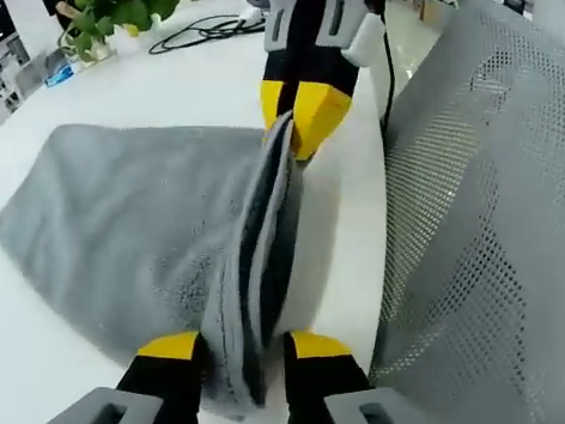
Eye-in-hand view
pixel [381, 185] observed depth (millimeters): 182
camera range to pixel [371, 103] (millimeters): 248
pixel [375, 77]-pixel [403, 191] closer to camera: pixel [403, 191]
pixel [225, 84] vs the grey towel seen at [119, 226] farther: pixel [225, 84]
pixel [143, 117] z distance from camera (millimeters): 257
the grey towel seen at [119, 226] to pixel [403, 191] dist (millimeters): 204
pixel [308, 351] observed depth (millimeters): 88
